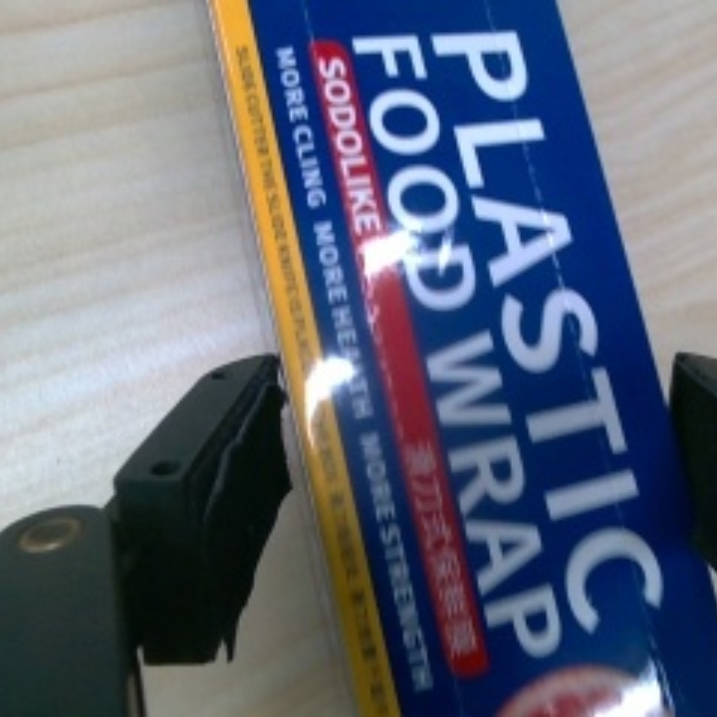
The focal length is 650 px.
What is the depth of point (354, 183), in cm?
8.8
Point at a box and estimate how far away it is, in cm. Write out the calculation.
Position in the image: (524, 598)
Opposite edges: (290, 396), (641, 322)
Span in the image = sqrt((641 - 290)^2 + (396 - 322)^2) = 359 px
True span: about 5.0 cm
Depth = focal length * true span / span in the image = 650 * 5.0 / 359 = 9.1 cm
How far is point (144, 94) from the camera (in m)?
0.14
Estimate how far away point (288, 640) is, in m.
0.13
